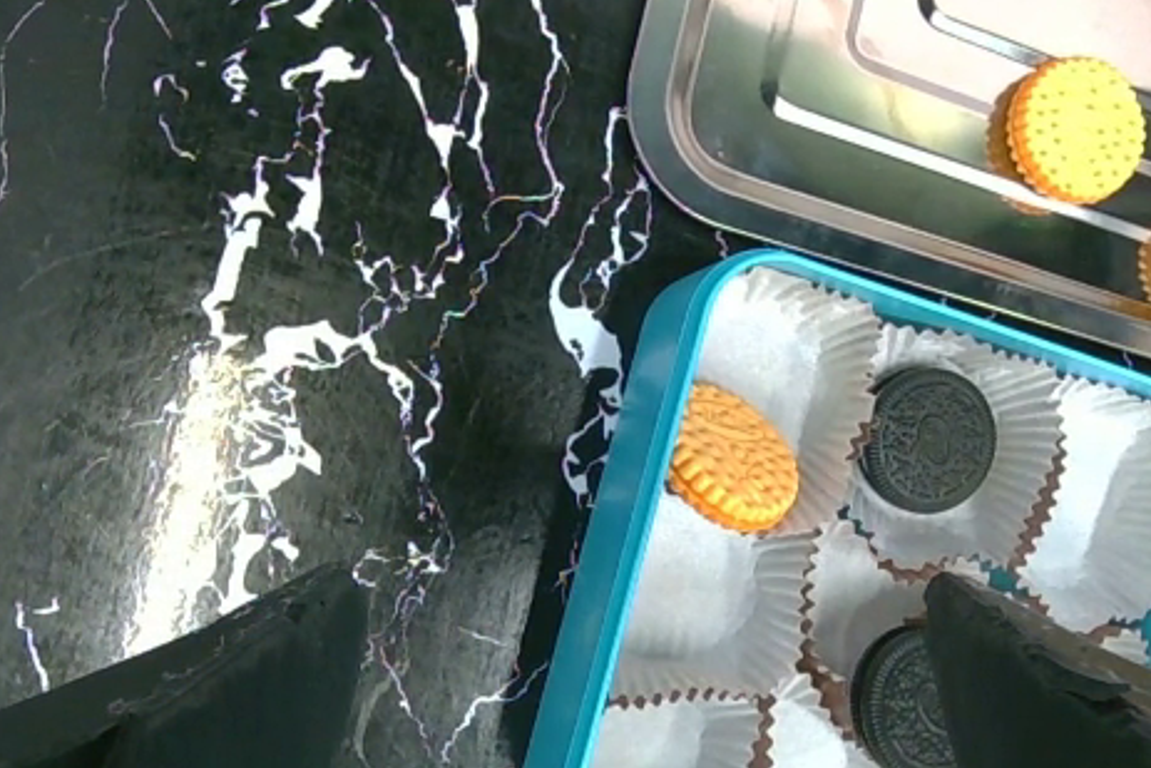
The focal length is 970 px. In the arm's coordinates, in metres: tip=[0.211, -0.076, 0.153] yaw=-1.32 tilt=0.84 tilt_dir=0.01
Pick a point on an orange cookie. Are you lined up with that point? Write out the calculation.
Orange cookie: pixel (734, 466)
Going straight down, the gripper lands at: (532, 506)
Gap right in the image ≈ 0.052 m
Gap up in the image ≈ 0.014 m
Image right, in the arm's axes = (cos(yaw), sin(yaw)) = (cos(-1.32), sin(-1.32)) = (0.248, -0.969)
Image up, in the arm's axes = (-sin(yaw), cos(yaw)) = (0.969, 0.248)
Move = gap right × image right + gap up × image up = 0.052 × (0.248, -0.969) + 0.014 × (0.969, 0.248) = (0.026, -0.047) m
Target = tip + move = (0.211, -0.076) + (0.026, -0.047) = (0.237, -0.123) m
Length of the move = √(0.026² + (-0.047)²) = 0.054 m
Lined up (within 0.02 m)? 0.054 ≥ 0.02, so no
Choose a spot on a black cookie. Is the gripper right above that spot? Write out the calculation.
Black cookie: pixel (926, 458)
Going straight down, the gripper lands at: (532, 506)
Gap right in the image ≈ 0.119 m
Gap up in the image ≈ 0.015 m
Image right, in the arm's axes = (cos(yaw), sin(yaw)) = (cos(-1.32), sin(-1.32)) = (0.248, -0.969)
Image up, in the arm's axes = (-sin(yaw), cos(yaw)) = (0.969, 0.248)
Move = gap right × image right + gap up × image up = 0.119 × (0.248, -0.969) + 0.015 × (0.969, 0.248) = (0.044, -0.112) m
Target = tip + move = (0.211, -0.076) + (0.044, -0.112) = (0.255, -0.188) m
Length of the move = √(0.044² + (-0.112)²) = 0.120 m
Lined up (within 0.02 m)? 0.120 ≥ 0.02, so no
